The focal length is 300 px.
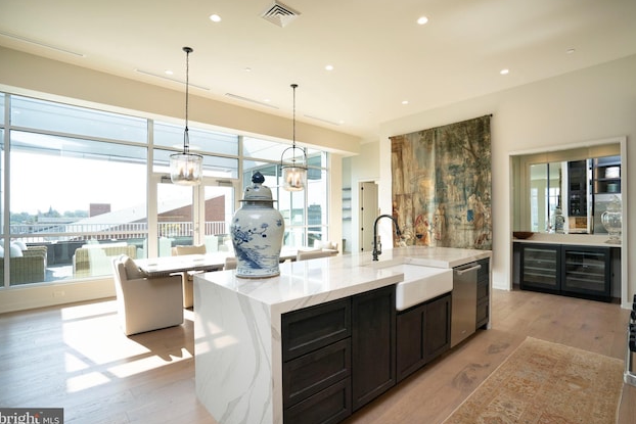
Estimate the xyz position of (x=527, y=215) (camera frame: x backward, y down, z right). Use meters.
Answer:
(-5.30, 0.05, 3.68)

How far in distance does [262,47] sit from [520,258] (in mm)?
5193

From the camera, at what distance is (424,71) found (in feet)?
14.6

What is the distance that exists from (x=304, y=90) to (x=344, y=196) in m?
4.68

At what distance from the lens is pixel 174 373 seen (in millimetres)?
2527

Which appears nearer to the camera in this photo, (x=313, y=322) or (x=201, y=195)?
(x=313, y=322)

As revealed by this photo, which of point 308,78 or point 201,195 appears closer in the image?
point 308,78

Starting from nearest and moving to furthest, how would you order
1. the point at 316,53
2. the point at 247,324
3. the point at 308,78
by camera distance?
the point at 247,324, the point at 316,53, the point at 308,78

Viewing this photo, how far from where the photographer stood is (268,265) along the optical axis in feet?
6.34

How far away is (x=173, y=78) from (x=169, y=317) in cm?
355

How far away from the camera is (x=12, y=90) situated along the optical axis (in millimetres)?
4068

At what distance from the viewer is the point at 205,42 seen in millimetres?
3682

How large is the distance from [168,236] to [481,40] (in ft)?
18.8

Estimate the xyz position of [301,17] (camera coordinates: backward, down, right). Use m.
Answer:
(-3.20, -2.06, -0.18)

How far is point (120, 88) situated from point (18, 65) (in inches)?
43.4

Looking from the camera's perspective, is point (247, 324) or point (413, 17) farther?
point (413, 17)

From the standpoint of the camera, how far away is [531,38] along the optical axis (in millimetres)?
3619

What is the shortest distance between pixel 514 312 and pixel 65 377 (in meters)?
4.86

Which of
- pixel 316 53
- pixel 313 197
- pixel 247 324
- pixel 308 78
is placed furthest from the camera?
pixel 313 197

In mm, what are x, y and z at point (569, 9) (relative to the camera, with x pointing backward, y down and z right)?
(-3090, -2077, 2576)

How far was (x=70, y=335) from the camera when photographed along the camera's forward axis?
10.9ft

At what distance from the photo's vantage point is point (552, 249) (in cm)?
475

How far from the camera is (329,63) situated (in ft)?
13.9
